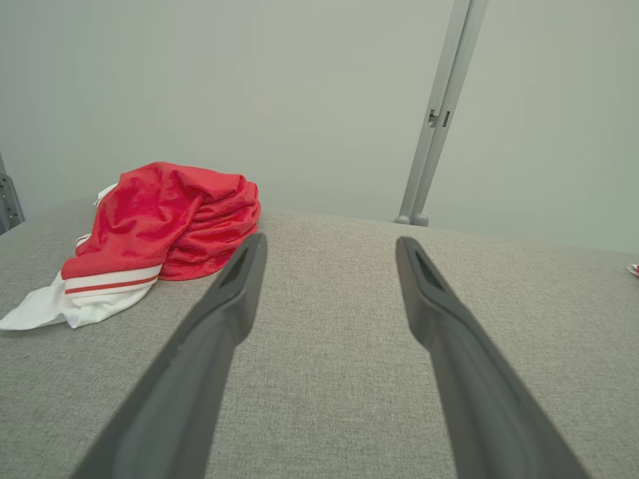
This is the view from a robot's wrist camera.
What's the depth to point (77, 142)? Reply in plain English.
Around 69.0 cm.
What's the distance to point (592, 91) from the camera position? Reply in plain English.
Somewhere near 67.8 cm.
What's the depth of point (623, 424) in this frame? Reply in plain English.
It's about 23.1 cm away.
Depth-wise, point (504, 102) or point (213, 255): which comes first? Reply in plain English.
Closer: point (213, 255)
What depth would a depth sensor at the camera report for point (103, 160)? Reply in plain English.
71.2 cm or so.
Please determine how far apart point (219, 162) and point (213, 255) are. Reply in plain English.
About 46.2 cm, straight-line.
